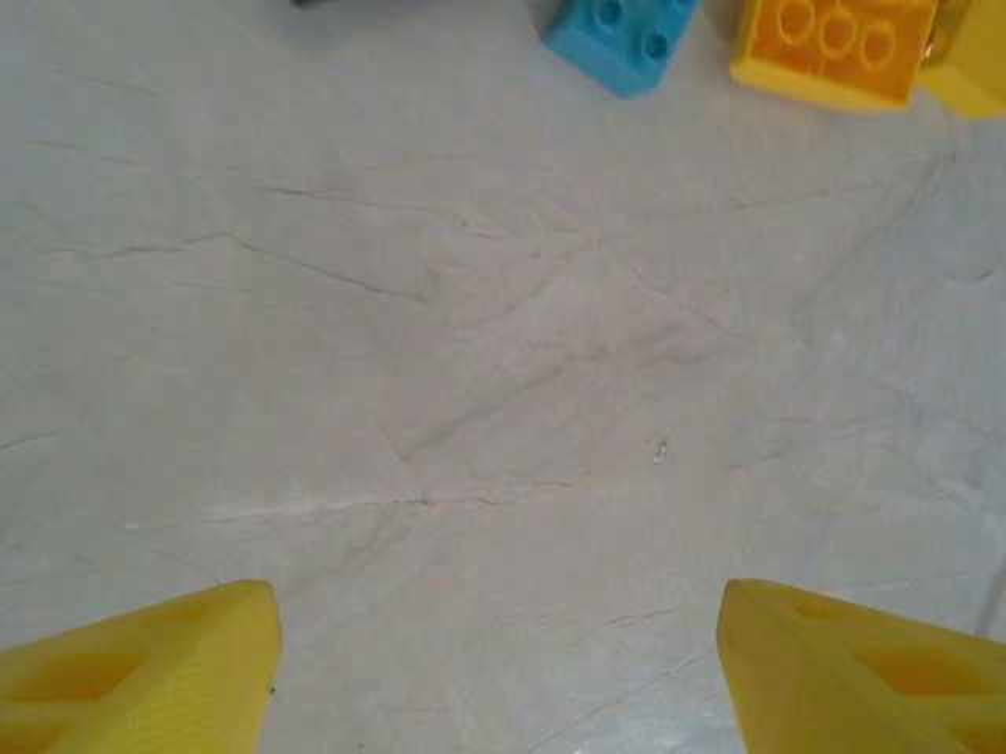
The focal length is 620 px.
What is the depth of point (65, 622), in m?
0.183
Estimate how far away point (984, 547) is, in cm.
30.1
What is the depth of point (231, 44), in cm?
15.7
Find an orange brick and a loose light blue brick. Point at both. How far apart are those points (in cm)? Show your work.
Orange brick: pixel (829, 47), depth: about 18.5 cm
Loose light blue brick: pixel (621, 33), depth: about 16.6 cm
Difference across the image: about 6.7 cm
Depth difference = 18.5 - 16.6 = 1.9 cm
Straight-line distance = sqrt(difference across the image^2 + depth difference^2) = sqrt(6.7^2 + 1.9^2) = 7.0 cm
